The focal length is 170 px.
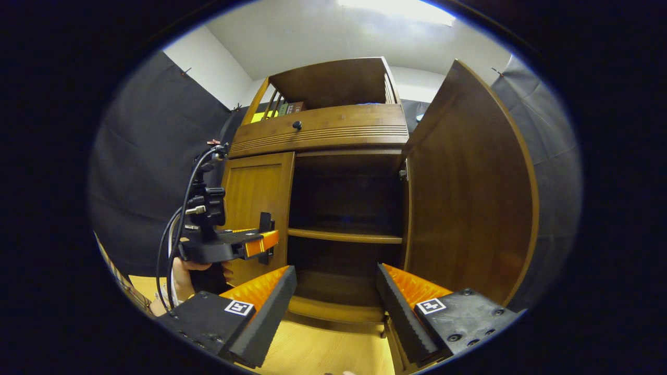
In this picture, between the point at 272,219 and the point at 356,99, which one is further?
the point at 356,99

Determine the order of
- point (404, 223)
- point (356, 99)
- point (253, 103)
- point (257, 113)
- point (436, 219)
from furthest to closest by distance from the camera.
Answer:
point (257, 113)
point (356, 99)
point (253, 103)
point (404, 223)
point (436, 219)

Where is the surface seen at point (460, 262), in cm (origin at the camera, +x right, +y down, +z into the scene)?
(12.7, 8.1, 11.9)

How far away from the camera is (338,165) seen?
0.51 m

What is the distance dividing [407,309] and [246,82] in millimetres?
2642

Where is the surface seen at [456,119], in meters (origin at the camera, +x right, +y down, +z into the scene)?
(0.134, -0.091, 0.131)

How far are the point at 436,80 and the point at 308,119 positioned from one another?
6.713 ft

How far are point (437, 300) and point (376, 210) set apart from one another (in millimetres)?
632

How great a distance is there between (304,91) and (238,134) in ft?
1.61

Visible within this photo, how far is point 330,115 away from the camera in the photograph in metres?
0.42

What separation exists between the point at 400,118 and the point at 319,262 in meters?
0.72

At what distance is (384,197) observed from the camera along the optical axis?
2.248ft

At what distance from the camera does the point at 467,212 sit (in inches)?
4.87

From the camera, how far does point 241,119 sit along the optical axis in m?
1.04

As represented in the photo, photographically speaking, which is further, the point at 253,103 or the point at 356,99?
the point at 356,99

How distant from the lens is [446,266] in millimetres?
141

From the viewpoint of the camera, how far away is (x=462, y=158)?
133 mm

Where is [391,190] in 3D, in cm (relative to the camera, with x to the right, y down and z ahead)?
(24.1, -0.3, 68.5)

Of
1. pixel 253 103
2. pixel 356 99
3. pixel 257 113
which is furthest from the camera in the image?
pixel 257 113

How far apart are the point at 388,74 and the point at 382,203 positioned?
58.5cm

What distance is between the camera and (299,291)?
536mm

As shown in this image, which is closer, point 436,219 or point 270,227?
point 436,219

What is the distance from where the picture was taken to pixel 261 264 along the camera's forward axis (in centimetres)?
37.9
